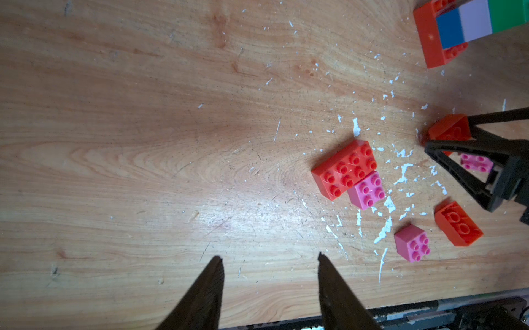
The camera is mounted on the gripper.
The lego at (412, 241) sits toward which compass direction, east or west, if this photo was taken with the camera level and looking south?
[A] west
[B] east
[A]
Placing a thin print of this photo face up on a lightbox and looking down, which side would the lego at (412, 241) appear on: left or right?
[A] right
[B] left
[A]
